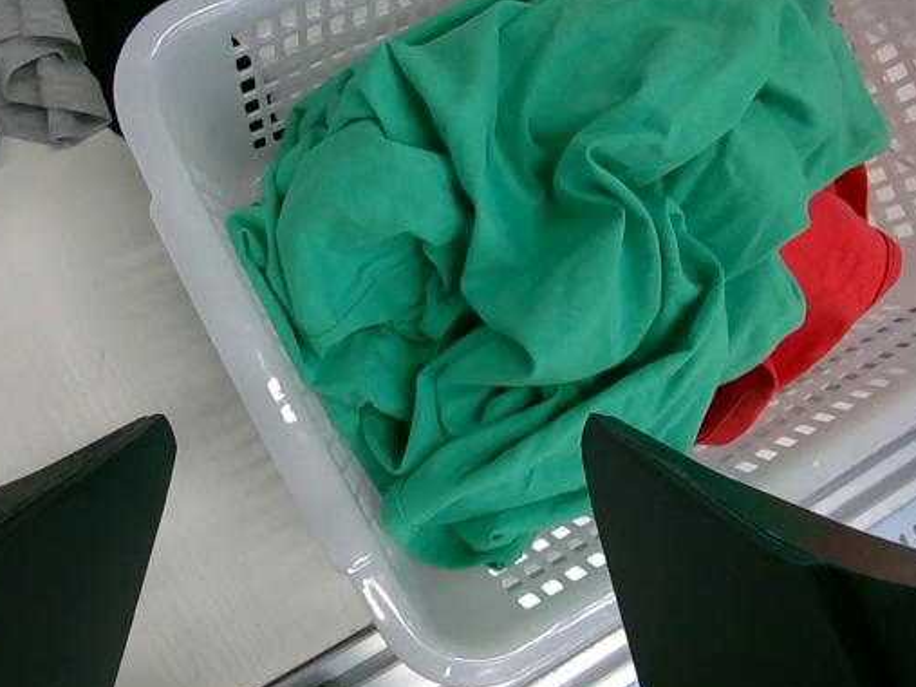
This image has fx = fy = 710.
Does the hand's line of travel pass the white basket seen at (206, 281) at a distance of 2 in or less? Yes or no?
No
How far should I advance the hand so its fingertips are level with the white basket seen at (206, 281), in inches? Round it. Tell me briefly.
About 3 in along the axis.
